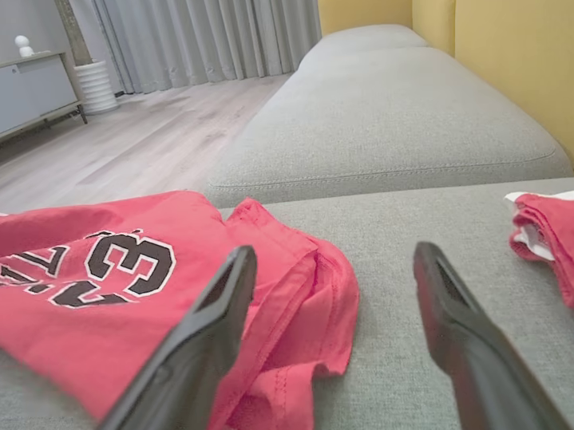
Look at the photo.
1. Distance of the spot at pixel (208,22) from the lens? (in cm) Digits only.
349.2
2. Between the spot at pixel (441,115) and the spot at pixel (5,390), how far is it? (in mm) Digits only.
620
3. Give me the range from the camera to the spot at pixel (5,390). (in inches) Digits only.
9.3
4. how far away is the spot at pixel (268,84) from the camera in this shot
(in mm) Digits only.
3209
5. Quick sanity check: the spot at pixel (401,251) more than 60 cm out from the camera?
No
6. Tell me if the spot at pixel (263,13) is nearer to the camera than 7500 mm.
Yes
